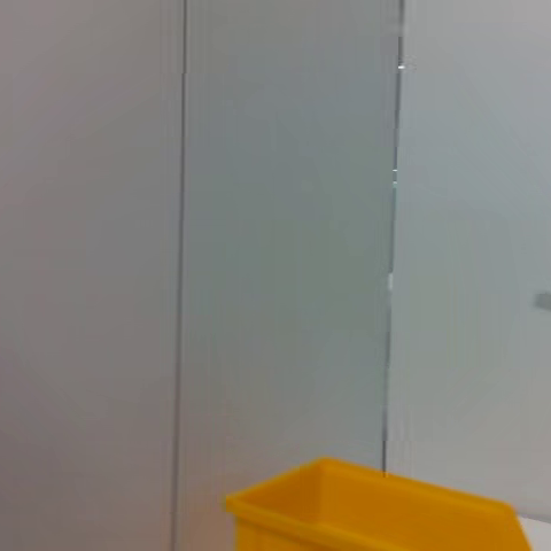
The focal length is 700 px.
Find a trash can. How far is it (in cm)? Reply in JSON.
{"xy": [375, 511], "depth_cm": 62.3}
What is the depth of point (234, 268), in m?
0.65
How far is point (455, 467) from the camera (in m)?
0.90
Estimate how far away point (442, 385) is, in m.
0.90
